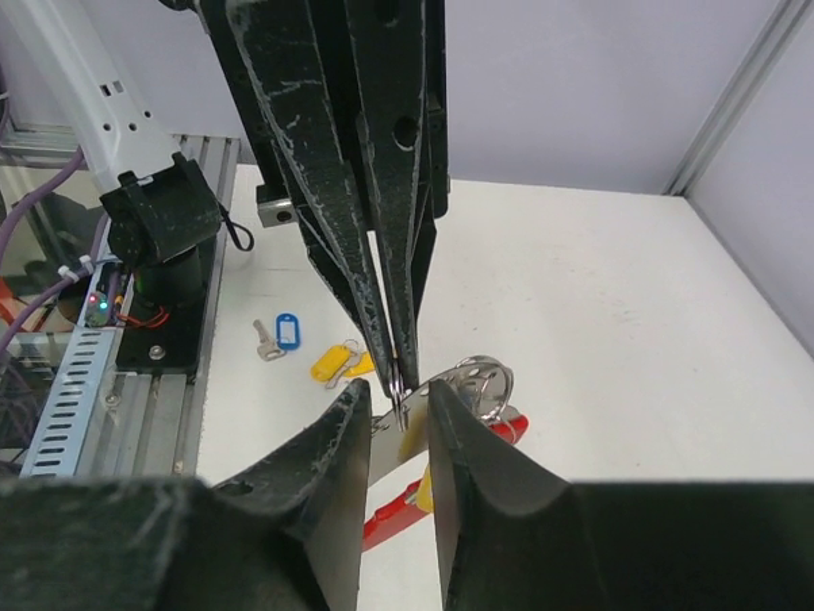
Operator question: is the blue tag at <287, 321> on the right of the gripper? (Y/N)
N
Where does the yellow-tagged key at <338, 354> sit, left or right, with respect to the gripper?
Left
After going 170 mm forward, am I still short of the yellow-tagged key at <338, 354>? (Y/N)
Y
How far is the blue tag at <287, 321> in front of your fingers, counting only the direction they point, in millimetres?
About 264 mm
